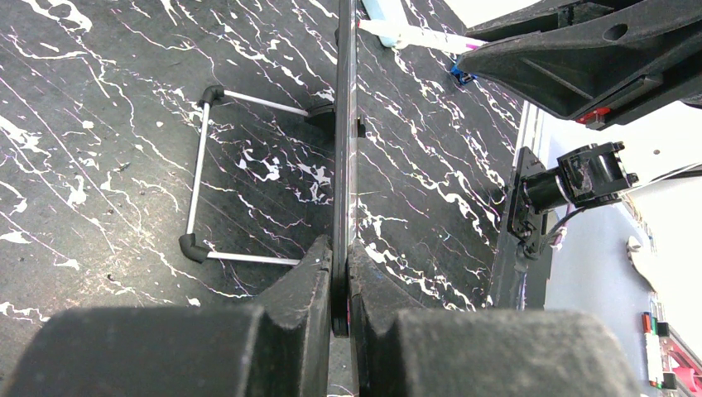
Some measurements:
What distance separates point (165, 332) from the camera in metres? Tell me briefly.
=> Looks like 0.031 m.
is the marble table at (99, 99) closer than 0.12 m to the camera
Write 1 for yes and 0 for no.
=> 0
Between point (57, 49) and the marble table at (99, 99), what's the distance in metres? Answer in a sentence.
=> The distance is about 0.046 m.
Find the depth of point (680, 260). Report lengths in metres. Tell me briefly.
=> Around 0.901 m.
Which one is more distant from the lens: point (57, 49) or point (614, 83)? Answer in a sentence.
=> Point (57, 49) is the more distant one.
